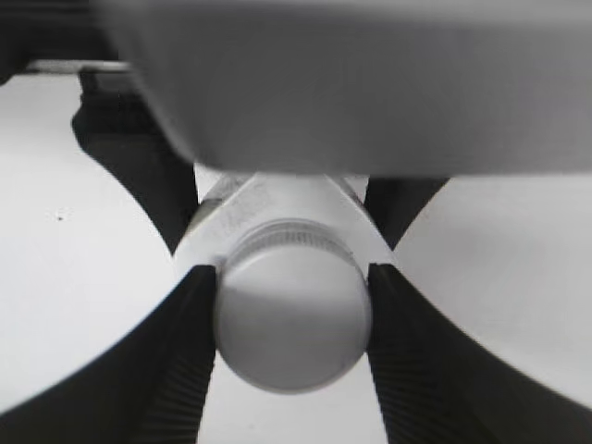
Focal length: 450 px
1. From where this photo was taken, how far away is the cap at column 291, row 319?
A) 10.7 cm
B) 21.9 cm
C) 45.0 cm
A)
